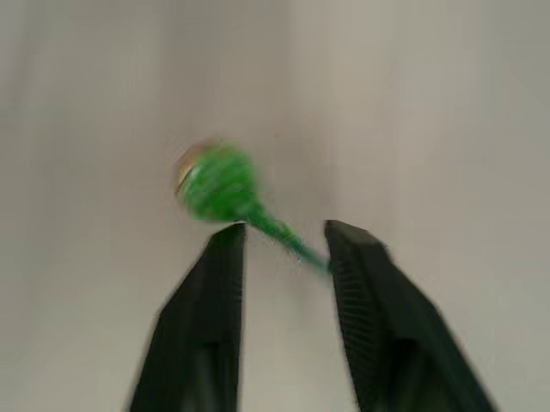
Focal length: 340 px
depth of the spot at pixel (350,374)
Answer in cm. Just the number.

8

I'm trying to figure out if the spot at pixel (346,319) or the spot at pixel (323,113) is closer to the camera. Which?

spot at pixel (346,319)

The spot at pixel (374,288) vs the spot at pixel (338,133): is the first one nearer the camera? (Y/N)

Y

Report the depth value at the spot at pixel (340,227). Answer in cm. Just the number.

9

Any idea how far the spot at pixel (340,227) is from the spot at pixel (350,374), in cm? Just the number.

3

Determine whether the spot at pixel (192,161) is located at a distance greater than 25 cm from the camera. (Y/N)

N

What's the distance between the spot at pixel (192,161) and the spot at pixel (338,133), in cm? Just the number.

5

